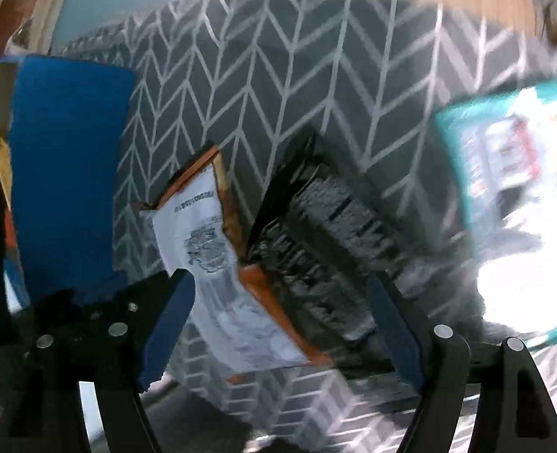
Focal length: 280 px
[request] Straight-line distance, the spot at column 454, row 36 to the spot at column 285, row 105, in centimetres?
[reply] 10.7 centimetres
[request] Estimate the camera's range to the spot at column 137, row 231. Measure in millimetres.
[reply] 230 millimetres
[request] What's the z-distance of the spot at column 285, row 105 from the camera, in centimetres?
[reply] 14.8 centimetres
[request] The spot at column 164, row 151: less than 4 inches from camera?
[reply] no
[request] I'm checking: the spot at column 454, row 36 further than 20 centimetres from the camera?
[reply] no
